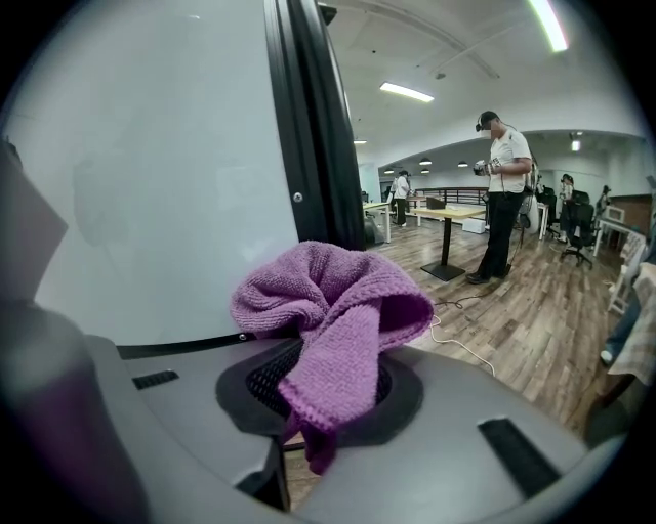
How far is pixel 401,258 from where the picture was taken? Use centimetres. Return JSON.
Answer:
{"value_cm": 214}
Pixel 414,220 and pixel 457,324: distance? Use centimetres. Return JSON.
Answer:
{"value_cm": 434}
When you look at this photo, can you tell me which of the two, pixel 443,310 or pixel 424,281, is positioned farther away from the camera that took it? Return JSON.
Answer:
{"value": "pixel 424,281"}
